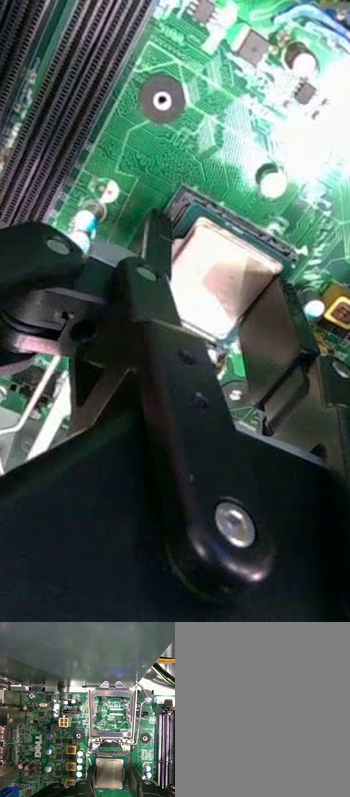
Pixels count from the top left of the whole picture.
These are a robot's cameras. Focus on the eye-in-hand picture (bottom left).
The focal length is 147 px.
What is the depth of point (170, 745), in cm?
15.9
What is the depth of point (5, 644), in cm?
7.6
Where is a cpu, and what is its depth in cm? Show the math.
Pixel: (109, 773)
Edges: (109, 788), (110, 758)
Apparent size = sqrt((110 - 109)**2 + (788 - 758)**2) = 30 px
Actual size ~ 3.3 cm
Distance from the camera = focal length * actual size / apparent size = 147 * 3.3 / 30 = 16.2 cm
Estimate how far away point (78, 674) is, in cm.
12.8
